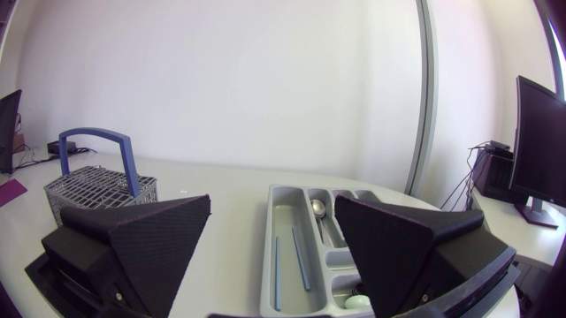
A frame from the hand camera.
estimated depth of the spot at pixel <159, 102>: 75.3 centimetres
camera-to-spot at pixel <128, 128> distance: 77.0 centimetres
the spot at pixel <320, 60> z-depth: 73.8 centimetres
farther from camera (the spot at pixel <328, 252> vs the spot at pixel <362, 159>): The spot at pixel <362, 159>
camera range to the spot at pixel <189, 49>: 71.2 centimetres
